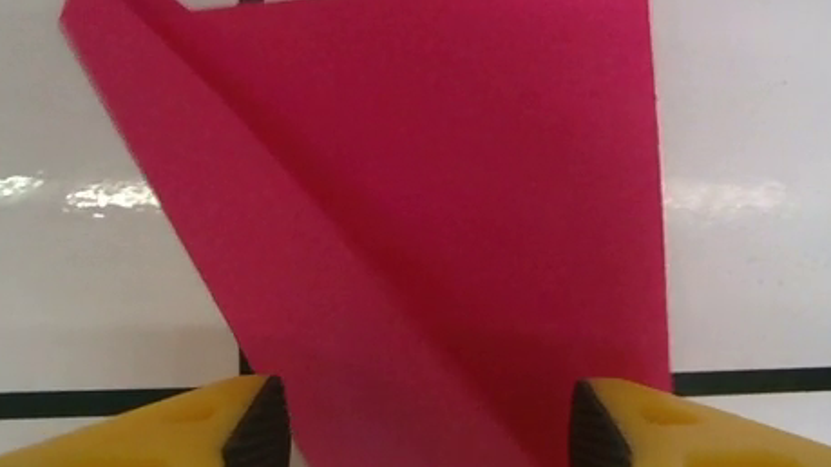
**need the TCP aimed at the paper plane at column 442, row 216, camera frame up or down? Reply in plain English.**
Up in the wrist-cam view.

**Project the fingertip-to-paper plane at column 442, row 216 vector onto the approach axis: how long is it? Give it in centimeters. Round it. Reply in plain English.**
That'd be 2 centimeters.

